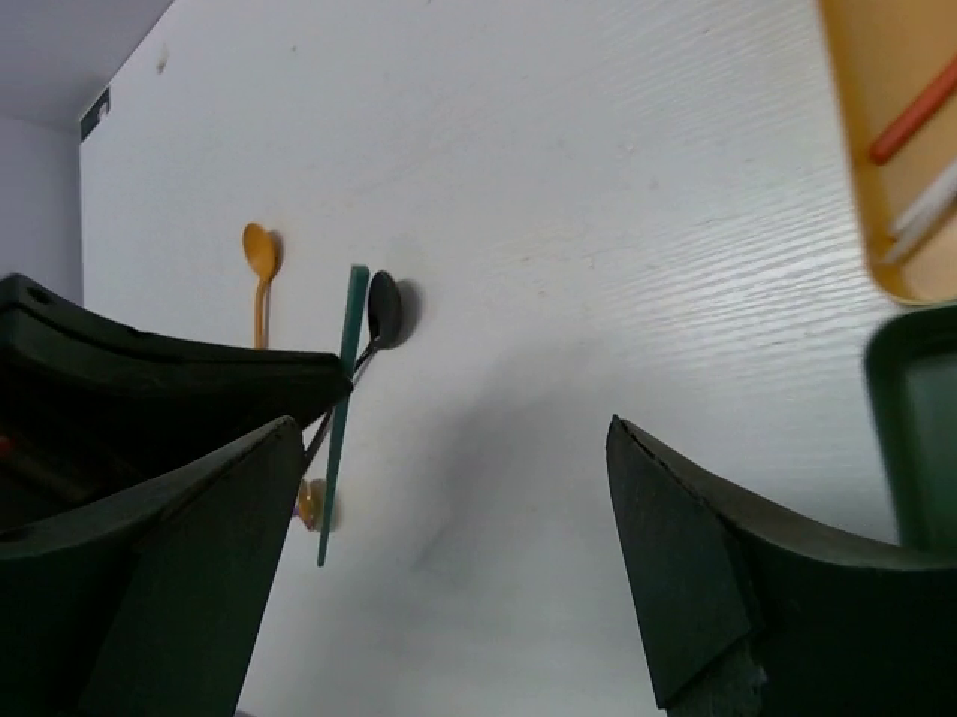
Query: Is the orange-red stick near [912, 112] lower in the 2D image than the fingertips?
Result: No.
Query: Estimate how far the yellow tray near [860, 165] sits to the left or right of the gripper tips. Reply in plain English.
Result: About 14.8 centimeters to the right, I think.
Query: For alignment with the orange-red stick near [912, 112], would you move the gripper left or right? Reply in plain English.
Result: Right.
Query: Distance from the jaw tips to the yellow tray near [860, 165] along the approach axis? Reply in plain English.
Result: It's 11.5 centimeters.
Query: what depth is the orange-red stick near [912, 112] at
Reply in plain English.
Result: The camera is 20.6 centimeters from the orange-red stick near [912, 112].
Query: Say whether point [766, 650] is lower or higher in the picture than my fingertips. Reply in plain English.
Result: Point [766, 650] is lower in the picture.
